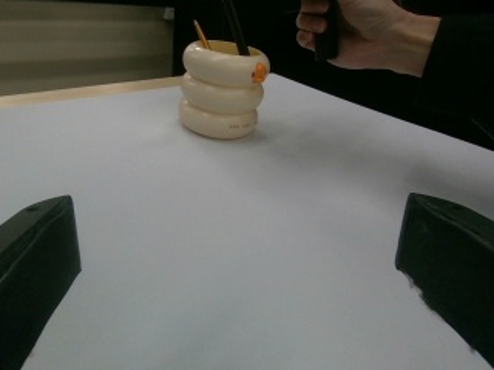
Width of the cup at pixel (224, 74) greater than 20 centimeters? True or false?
False.
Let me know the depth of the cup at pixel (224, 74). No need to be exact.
36 centimeters.
